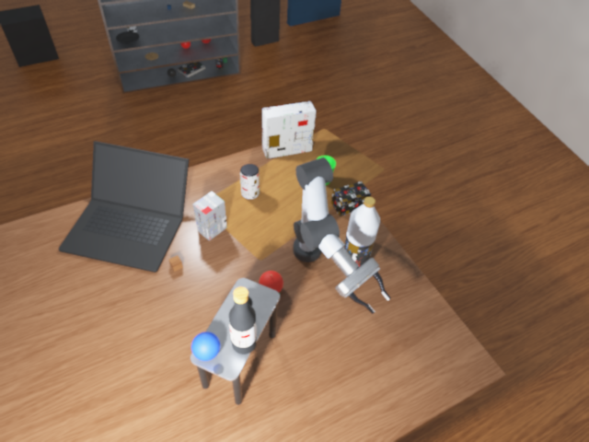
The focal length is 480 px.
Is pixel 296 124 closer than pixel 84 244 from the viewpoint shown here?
No

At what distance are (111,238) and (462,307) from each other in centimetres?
169.6

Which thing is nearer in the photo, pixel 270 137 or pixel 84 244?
pixel 84 244

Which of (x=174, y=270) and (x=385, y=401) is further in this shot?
(x=174, y=270)

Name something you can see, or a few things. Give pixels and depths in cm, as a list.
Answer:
- can (249, 180): 168.1 cm
- ball (205, 346): 109.8 cm
- box (210, 215): 154.7 cm

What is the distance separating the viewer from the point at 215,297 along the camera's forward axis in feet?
4.88

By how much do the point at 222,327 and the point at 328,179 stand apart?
49.0 centimetres

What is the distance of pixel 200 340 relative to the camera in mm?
1105

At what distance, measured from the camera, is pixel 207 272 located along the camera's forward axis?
5.071 feet

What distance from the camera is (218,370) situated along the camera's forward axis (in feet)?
3.69

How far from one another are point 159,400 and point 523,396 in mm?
1636

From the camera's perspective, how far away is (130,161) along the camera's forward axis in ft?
5.39

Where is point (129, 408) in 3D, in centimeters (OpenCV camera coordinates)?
(-43.3, 49.1, 126.1)

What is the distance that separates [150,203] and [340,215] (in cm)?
66.7

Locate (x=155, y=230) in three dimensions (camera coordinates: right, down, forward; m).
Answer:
(-0.469, 0.033, 1.627)

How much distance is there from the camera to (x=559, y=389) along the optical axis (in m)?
2.15

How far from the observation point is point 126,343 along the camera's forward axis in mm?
1377

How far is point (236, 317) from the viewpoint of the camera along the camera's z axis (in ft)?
3.41
